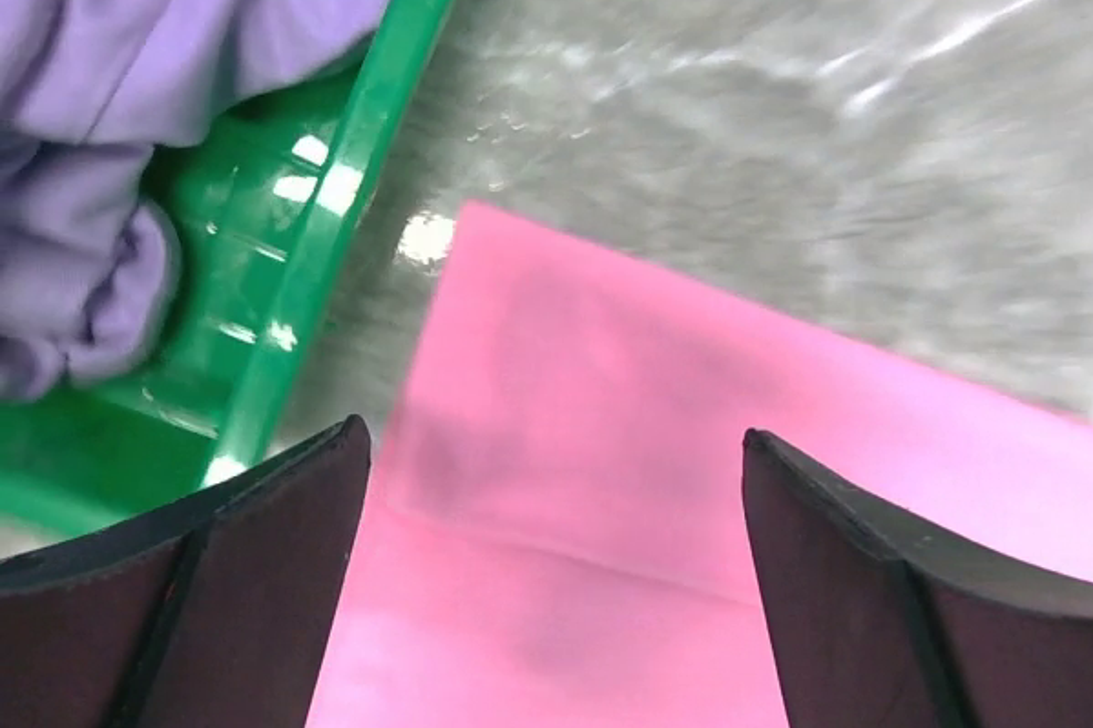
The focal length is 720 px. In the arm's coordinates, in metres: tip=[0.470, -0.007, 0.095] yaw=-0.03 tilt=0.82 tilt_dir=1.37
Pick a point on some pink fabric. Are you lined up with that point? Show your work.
Pink fabric: pixel (550, 621)
Where the gripper would land if lowered straight down: (519, 390)
Offset right in the image: about 0.011 m
Offset up in the image: about -0.081 m
Image right, in the arm's axes = (cos(yaw), sin(yaw)) = (cos(-0.03), sin(-0.03)) = (1.000, -0.030)
Image up, in the arm's axes = (-sin(yaw), cos(yaw)) = (0.030, 1.000)
Move = offset right * image right + offset up * image up = 0.011 * (1.000, -0.030) + (-0.081) * (0.030, 1.000) = (0.009, -0.081) m
Goal = tip + move = (0.470, -0.007) + (0.009, -0.081) = (0.479, -0.088) m
Distance to move = sqrt(0.009^2 + (-0.081)^2) = 0.081 m
Lined up (within 0.02 m)? 0.081 >= 0.02, so no
